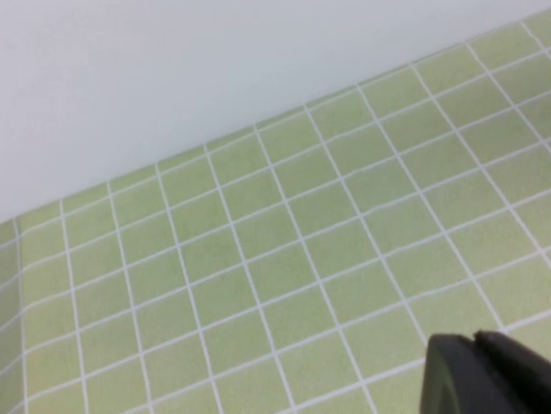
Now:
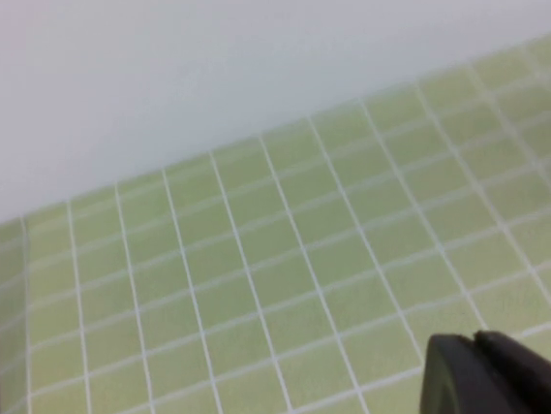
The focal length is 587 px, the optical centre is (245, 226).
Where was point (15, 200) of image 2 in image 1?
[7, 201]
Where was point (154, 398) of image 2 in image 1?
[153, 398]
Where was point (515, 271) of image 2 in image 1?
[523, 254]
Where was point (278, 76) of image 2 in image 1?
[270, 62]
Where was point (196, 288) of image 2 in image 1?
[192, 284]
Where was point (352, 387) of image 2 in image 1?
[356, 379]
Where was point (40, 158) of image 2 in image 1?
[29, 156]
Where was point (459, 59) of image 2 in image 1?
[458, 38]
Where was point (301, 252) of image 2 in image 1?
[300, 243]
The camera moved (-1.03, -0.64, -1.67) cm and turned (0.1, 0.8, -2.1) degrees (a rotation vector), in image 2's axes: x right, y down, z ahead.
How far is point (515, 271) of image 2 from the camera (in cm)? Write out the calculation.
In image 1: (523, 254)
Lens distortion: small
Corrected for the turn = (523, 254) rotated by (-0.1, -0.8, 2.1) degrees = (512, 265)
Disparity in y = 265 - 271 = -6 px, too small to triangulate
Estimated depth ≈ 44.7 cm
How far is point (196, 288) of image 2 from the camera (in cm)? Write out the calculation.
In image 1: (192, 284)
Lens distortion: small
Corrected for the turn = (192, 284) rotated by (-0.1, -0.8, 2.1) degrees = (182, 283)
Disparity in x = 182 - 196 = -14 px
Pixels from centre = 182 - 245 = -63 px
Depth = (focal length × move right - pixels from centre × move ahead) / disparity = (587 × (-1.03) - (-63) × (-1.67)) / (-14) = (-604.61 - 105.21) / (-14) = -709.82 / (-14) = 50.7 cm
